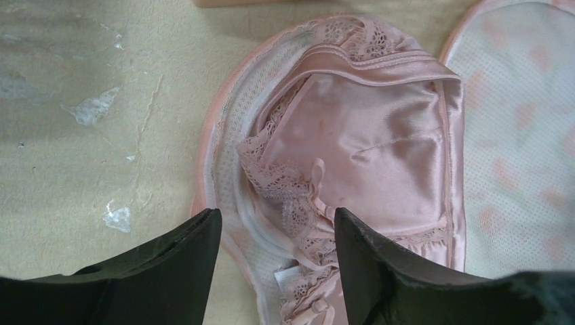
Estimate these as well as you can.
What's farther from the viewpoint: the spot at pixel (518, 98) or the spot at pixel (35, 147)?
Answer:
The spot at pixel (518, 98)
How far is the spot at pixel (35, 147) to the spot at pixel (5, 105)?
Answer:
2.5 centimeters
Need to know the nearer one: the spot at pixel (401, 82) or the spot at pixel (256, 201).
Answer:
The spot at pixel (401, 82)
is the spot at pixel (5, 105) behind the spot at pixel (209, 217) depth-wise
Answer:
Yes
how far is the spot at pixel (401, 82) from the spot at pixel (256, 201) in real life
Answer:
10.8 centimeters
